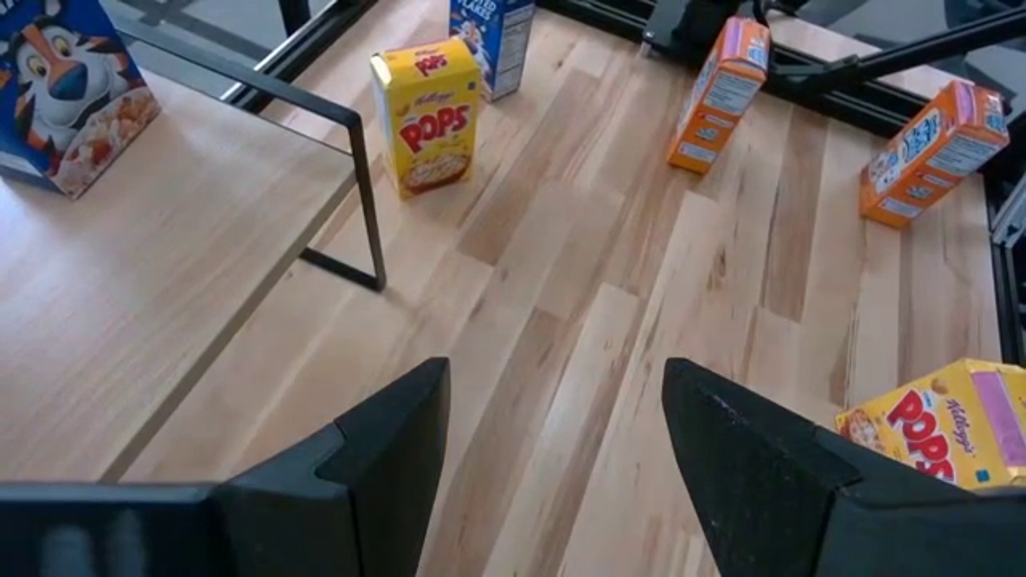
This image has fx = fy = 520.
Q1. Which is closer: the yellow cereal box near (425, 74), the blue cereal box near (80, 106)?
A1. the blue cereal box

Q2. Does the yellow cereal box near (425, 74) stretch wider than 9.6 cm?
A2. no

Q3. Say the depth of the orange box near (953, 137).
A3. Roughly 44.3 cm from the viewpoint.

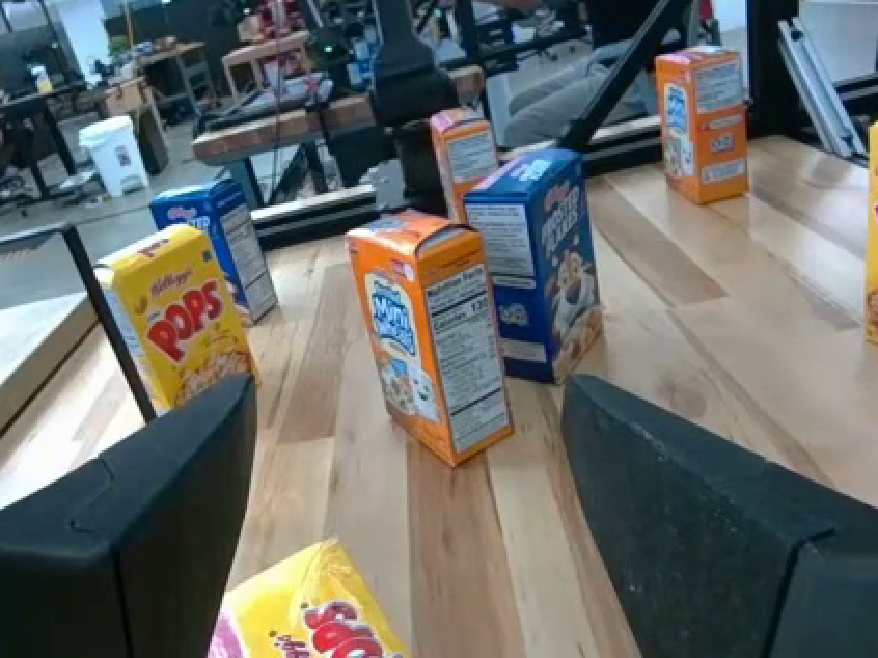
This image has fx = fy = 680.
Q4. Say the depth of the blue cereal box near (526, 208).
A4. Roughly 35.7 cm from the viewpoint.

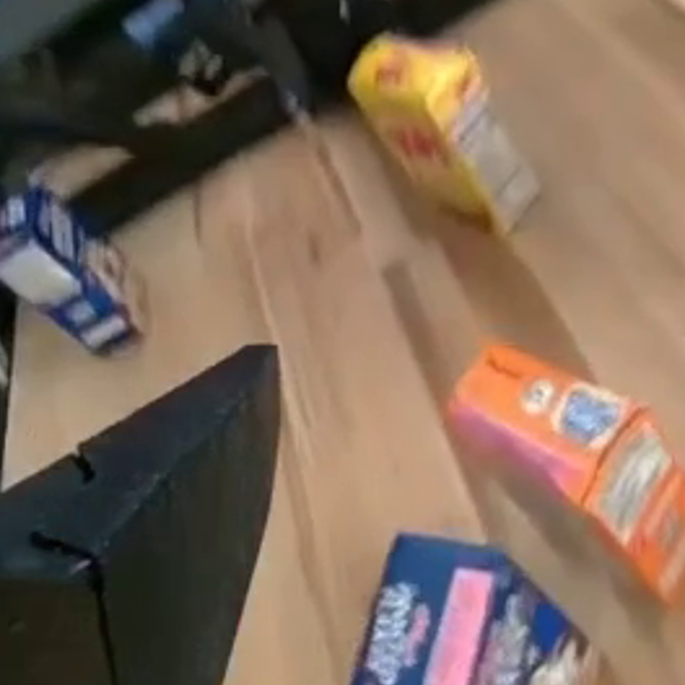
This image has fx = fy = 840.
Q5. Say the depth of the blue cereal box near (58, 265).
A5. Roughly 58.4 cm from the viewpoint.

